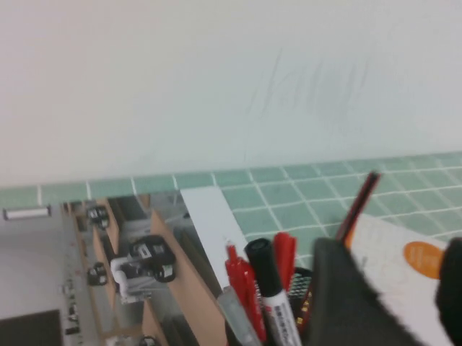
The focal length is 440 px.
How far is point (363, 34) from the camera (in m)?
0.477
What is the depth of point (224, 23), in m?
0.420
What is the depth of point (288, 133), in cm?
53.7
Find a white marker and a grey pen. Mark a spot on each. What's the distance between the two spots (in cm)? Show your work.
White marker: at (273, 295), depth: about 25.4 cm
Grey pen: at (242, 318), depth: about 23.9 cm
Gap in the image plane: about 2.1 cm
Depth gap = 25.4 - 23.9 = 1.5 cm
Total distance = sqrt(gap in the image plane^2 + depth gap^2) = sqrt(2.1^2 + 1.5^2) = 2.6 cm
